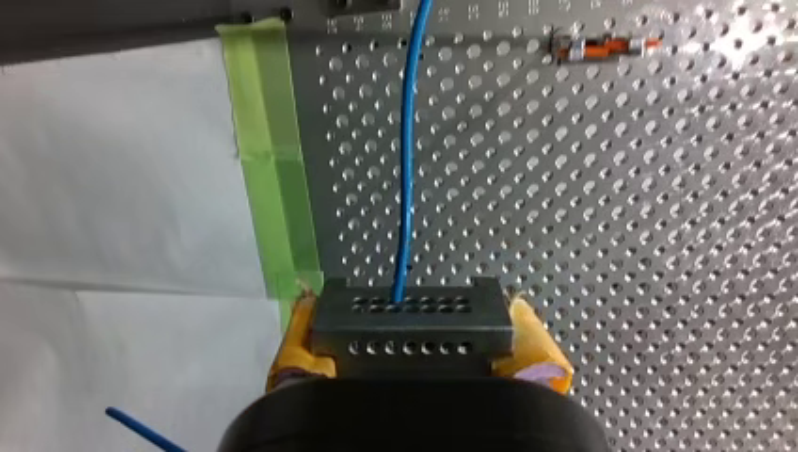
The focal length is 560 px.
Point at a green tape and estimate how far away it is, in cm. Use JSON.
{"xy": [256, 42], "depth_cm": 41.4}
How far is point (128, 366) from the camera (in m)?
0.540
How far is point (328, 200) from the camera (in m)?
0.446
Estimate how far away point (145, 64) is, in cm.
43.2
